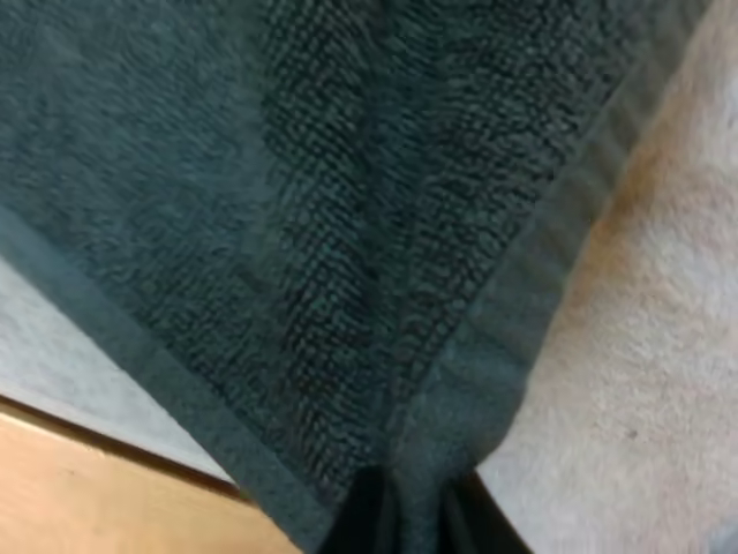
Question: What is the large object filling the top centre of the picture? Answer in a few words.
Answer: A dark grey-green towel or cloth

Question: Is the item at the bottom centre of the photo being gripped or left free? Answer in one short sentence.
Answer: It is being gripped between the dark fingers.

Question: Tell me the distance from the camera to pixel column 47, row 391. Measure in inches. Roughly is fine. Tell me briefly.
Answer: It's about 9 in away.

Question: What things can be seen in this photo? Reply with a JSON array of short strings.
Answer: ["dark textured cloth", "black gripper fingertips", "pale fuzzy surface", "light tan wood-like surface"]

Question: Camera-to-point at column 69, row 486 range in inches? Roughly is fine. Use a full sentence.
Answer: The camera is 10 in from the point at column 69, row 486.

